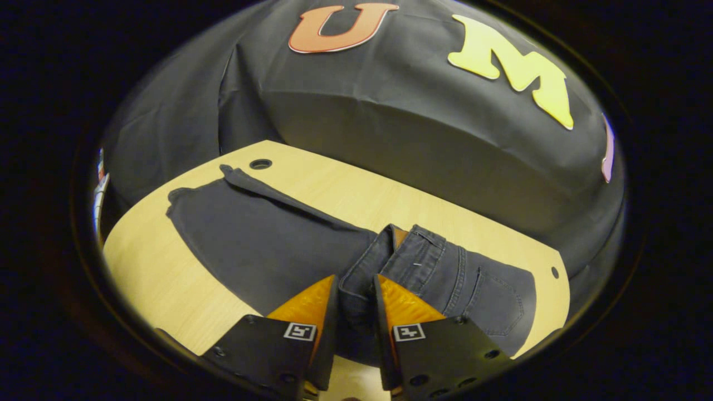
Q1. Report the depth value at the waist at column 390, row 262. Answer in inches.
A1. Approx. 7.1 inches

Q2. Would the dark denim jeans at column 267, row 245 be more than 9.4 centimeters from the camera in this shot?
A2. Yes

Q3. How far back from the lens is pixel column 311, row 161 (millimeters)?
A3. Approx. 421 millimeters

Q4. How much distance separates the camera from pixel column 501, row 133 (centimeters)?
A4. Approx. 25.5 centimeters

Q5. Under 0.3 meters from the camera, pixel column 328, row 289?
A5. Yes

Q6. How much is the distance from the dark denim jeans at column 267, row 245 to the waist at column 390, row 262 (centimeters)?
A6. Approx. 14.0 centimeters

